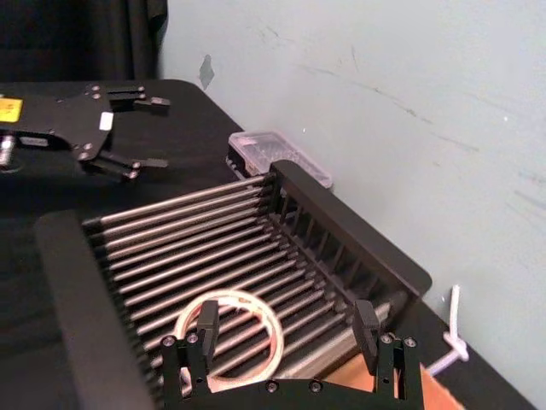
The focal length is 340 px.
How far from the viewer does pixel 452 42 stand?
0.310 meters

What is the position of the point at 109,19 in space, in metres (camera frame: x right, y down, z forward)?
(-0.395, -0.455, 0.794)

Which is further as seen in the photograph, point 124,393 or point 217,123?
point 217,123

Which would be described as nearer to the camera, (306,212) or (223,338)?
(223,338)

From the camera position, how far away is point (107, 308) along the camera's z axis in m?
0.217

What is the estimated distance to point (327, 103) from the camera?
18.17 inches

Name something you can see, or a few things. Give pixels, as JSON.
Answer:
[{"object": "white cord", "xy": [453, 345]}]

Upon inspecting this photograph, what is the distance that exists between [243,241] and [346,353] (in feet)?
0.589

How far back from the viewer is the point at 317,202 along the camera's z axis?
352 millimetres

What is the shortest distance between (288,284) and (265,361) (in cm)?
10.0

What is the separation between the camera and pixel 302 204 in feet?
1.210

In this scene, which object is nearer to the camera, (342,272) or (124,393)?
(124,393)

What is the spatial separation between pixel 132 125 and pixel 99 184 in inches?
7.20

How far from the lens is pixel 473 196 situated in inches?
12.80

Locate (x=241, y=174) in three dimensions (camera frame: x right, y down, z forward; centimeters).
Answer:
(-5.1, -5.3, 50.8)

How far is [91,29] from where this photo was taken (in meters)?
0.790

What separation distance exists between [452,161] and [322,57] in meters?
0.223

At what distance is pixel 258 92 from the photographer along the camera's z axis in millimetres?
594
